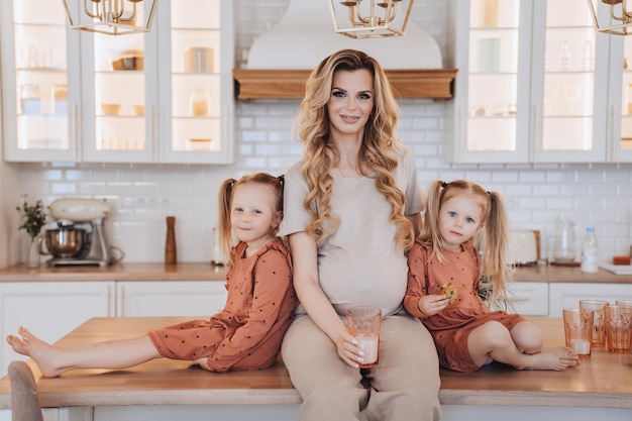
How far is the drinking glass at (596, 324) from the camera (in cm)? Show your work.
Endpoints: (596, 299), (593, 347)
Physical size ~ 14.5 cm
Apparent size = sqrt((596 - 593)**2 + (347 - 299)**2) = 48 px
Focal length ~ 700 px
Distance from the camera = focal length * physical size / apparent size = 700 * 14.5 / 48 = 211.5 cm
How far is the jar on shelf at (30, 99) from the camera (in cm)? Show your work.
Endpoints: (30, 83), (30, 115)
Physical size ~ 17.4 cm
Apparent size = 115 - 83 = 32 px
Distance from the camera = focal length * physical size / apparent size = 700 * 17.4 / 32 = 380.6 cm
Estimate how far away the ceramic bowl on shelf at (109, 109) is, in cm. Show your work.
Endpoints: (101, 107), (120, 108)
Physical size ~ 10.6 cm
Apparent size = sqrt((120 - 101)**2 + (108 - 107)**2) = 19 px
Distance from the camera = focal length * physical size / apparent size = 700 * 10.6 / 19 = 390.5 cm
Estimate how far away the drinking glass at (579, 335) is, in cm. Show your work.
Endpoints: (578, 309), (578, 356)
Physical size ~ 13.5 cm
Apparent size = 356 - 309 = 47 px
Distance from the camera = focal length * physical size / apparent size = 700 * 13.5 / 47 = 201.1 cm
